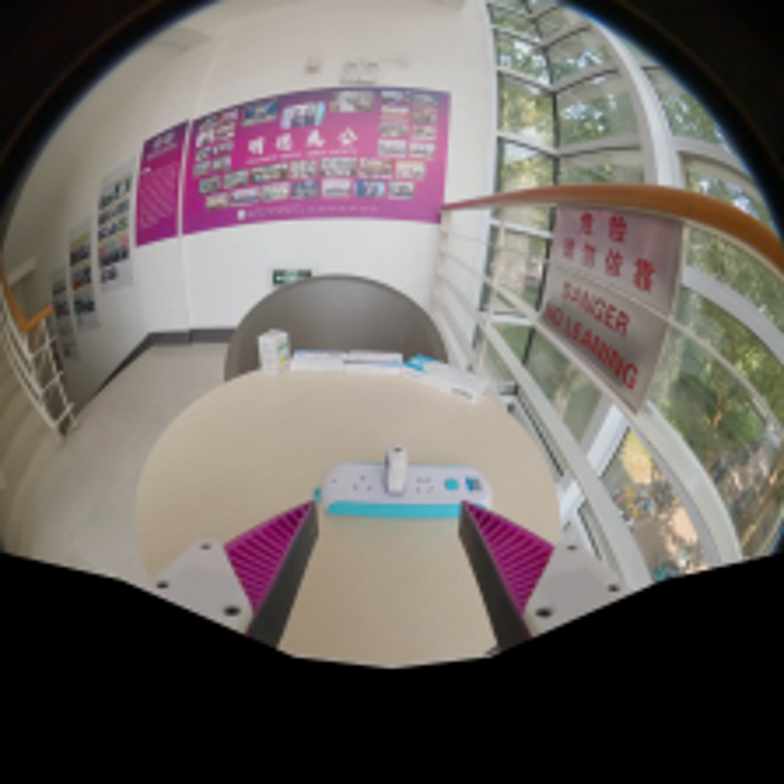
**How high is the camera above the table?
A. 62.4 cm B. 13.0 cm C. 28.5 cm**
C

